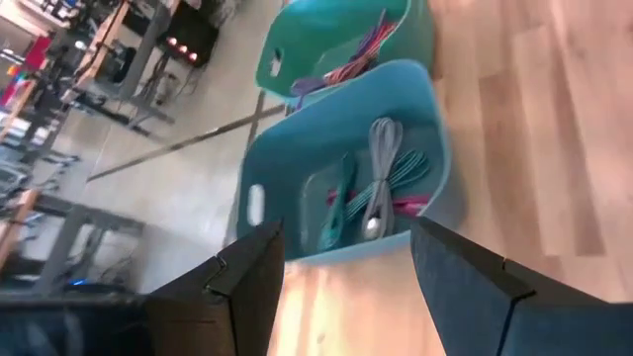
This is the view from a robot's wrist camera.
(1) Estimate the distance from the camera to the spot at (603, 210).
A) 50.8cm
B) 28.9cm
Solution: B) 28.9cm
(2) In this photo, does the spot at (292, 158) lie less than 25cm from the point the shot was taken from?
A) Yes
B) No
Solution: B) No
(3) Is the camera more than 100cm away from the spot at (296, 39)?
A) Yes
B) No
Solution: B) No
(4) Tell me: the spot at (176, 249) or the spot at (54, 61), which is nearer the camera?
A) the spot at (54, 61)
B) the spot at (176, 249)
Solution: B) the spot at (176, 249)
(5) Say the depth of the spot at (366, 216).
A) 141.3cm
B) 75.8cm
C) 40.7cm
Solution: C) 40.7cm
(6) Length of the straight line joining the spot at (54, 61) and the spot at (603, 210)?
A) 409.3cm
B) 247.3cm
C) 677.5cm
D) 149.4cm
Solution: A) 409.3cm
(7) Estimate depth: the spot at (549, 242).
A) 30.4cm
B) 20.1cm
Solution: A) 30.4cm
